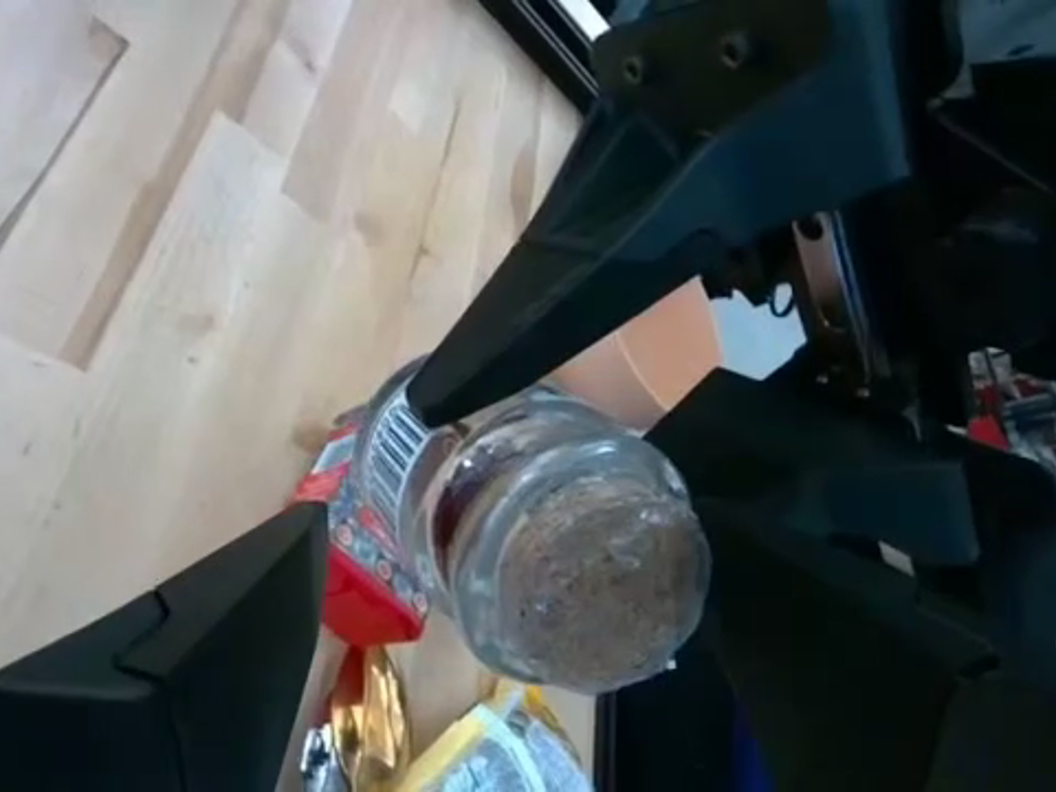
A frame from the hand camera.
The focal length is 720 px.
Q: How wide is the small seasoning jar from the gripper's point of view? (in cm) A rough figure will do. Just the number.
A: 4
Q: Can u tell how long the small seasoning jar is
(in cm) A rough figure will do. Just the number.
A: 6
